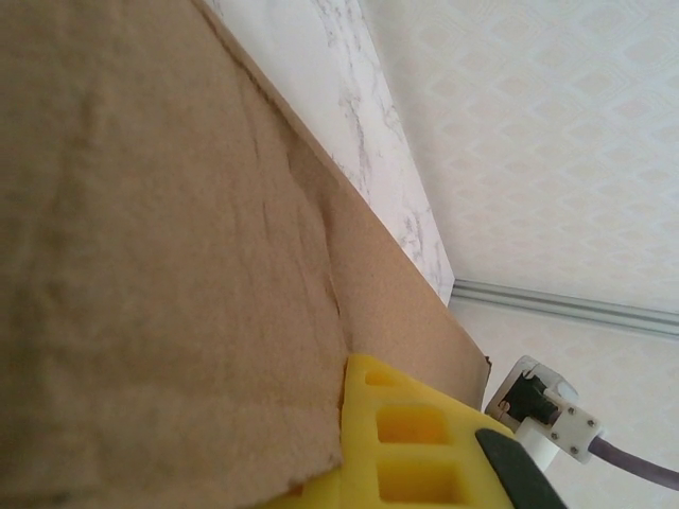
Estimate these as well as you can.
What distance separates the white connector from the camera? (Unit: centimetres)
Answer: Approx. 19.3 cm
